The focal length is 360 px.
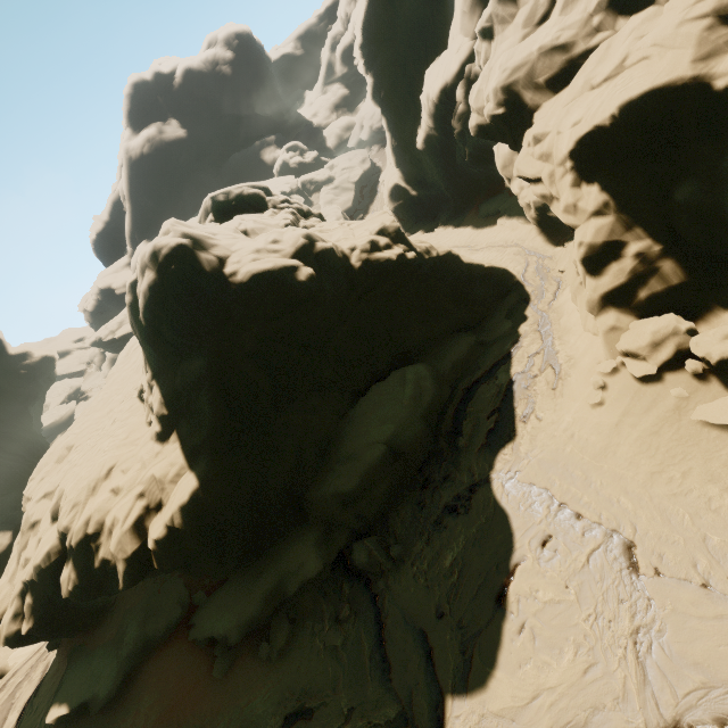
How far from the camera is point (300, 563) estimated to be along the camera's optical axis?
39.7 feet

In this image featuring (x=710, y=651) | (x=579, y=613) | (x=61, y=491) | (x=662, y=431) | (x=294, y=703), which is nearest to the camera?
(x=710, y=651)

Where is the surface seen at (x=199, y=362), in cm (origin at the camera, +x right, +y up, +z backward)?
(-525, 5, -1162)

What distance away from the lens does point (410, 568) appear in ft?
35.7

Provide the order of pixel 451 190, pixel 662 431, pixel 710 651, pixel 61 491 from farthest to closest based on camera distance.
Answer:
pixel 451 190, pixel 61 491, pixel 662 431, pixel 710 651

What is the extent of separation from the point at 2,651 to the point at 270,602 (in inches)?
1024

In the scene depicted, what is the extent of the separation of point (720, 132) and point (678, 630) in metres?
11.8

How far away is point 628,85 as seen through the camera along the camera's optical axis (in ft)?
33.0

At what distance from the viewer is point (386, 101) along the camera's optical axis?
34.8 meters

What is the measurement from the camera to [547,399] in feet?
41.0

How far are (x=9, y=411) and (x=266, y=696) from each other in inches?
1614

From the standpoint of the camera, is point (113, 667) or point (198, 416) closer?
point (198, 416)

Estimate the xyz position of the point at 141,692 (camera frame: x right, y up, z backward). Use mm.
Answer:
(-7584, -11192, -12414)

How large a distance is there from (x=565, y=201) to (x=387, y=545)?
1268cm

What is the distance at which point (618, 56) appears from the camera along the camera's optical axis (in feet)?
35.5

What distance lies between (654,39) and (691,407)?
1004 cm

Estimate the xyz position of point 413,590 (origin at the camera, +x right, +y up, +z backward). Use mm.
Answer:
(1404, -6439, -10328)

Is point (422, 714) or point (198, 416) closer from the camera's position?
point (422, 714)

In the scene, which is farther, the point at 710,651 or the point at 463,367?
the point at 463,367

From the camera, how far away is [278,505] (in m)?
12.6

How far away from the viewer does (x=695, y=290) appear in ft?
32.7

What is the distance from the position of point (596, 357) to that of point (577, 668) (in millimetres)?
8139

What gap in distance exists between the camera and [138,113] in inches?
2992
